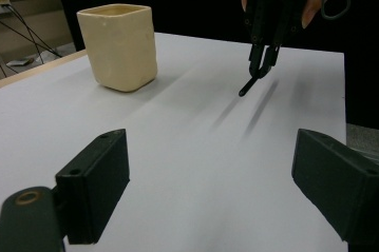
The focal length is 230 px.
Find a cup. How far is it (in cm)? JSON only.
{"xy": [118, 46], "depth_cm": 30.6}
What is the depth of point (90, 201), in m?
0.067
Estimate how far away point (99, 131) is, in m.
0.277
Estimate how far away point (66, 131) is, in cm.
27.8
